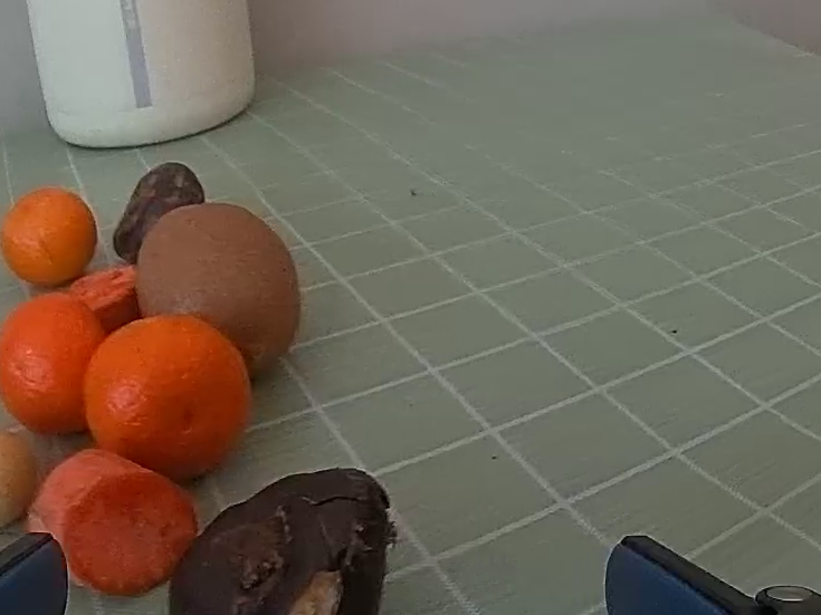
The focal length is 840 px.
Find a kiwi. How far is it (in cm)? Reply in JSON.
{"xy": [219, 275], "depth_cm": 23.3}
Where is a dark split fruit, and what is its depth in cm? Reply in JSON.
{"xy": [286, 573], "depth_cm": 14.8}
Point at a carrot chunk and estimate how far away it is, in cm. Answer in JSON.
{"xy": [118, 520], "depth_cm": 17.6}
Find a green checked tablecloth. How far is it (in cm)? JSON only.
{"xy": [675, 286], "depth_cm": 27.9}
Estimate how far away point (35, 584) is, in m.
0.117
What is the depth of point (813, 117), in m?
0.427
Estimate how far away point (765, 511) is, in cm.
18.3
